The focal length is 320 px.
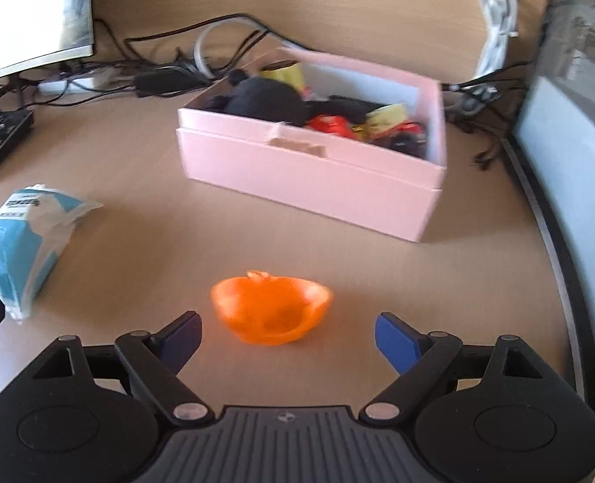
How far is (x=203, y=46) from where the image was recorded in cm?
38.6

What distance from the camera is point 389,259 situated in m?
0.21

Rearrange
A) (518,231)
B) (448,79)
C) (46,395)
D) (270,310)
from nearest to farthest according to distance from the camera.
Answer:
(46,395) < (270,310) < (518,231) < (448,79)

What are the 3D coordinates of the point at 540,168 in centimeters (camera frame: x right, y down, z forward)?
(23.5, -7.0, 24.2)

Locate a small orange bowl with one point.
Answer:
(271, 309)

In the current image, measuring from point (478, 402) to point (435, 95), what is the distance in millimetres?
296

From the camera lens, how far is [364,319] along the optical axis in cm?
18.0

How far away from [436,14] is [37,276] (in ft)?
1.53

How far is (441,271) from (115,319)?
21.4cm

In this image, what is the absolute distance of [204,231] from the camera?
0.22m

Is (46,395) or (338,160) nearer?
(46,395)

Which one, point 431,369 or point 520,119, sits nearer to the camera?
point 431,369

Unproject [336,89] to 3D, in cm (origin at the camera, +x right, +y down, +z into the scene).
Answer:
(4.4, -16.9, 33.2)

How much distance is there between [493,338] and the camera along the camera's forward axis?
17.3 cm

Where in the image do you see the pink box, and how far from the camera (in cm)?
(304,176), 21.3 cm

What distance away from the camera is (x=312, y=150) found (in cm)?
19.7

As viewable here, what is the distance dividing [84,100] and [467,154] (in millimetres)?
524

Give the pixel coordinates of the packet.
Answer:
(20, 250)

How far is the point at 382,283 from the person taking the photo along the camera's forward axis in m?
0.20

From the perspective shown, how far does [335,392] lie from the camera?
0.15m

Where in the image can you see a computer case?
(579, 141)
